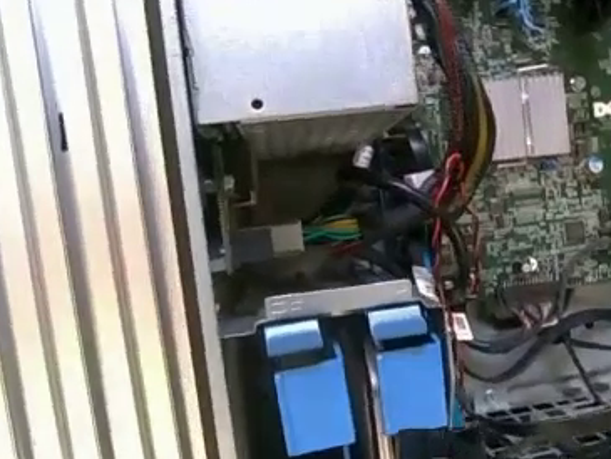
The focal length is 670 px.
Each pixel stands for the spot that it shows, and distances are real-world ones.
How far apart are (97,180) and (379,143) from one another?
0.143 metres

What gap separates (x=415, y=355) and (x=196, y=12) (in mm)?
116

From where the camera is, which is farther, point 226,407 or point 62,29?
point 62,29

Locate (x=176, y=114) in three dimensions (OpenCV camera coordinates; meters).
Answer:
(-0.033, -0.030, 0.180)

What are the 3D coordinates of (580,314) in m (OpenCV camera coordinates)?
(0.146, 0.045, 0.337)

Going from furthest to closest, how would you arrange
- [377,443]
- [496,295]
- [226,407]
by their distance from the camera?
[496,295] > [377,443] > [226,407]

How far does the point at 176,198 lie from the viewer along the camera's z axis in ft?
0.596

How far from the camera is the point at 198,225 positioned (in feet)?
0.596

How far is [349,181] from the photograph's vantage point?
32.0 cm

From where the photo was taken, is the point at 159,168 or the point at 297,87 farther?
the point at 159,168

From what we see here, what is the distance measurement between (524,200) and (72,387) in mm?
250

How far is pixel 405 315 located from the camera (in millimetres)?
195

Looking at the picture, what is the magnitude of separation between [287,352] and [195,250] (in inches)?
1.58

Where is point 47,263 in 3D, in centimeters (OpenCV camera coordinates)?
(-12.7, 1.7, 34.6)

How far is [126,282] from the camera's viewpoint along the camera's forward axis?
1.148 ft

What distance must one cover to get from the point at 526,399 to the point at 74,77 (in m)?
0.288

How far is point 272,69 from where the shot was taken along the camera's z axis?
18.6 cm

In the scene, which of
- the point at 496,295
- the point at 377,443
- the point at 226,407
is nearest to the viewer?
the point at 226,407

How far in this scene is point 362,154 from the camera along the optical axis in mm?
323

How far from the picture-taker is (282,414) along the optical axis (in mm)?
196

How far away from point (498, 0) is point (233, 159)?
19.1 centimetres

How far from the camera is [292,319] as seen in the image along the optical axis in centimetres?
19.7

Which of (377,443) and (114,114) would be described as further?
(114,114)
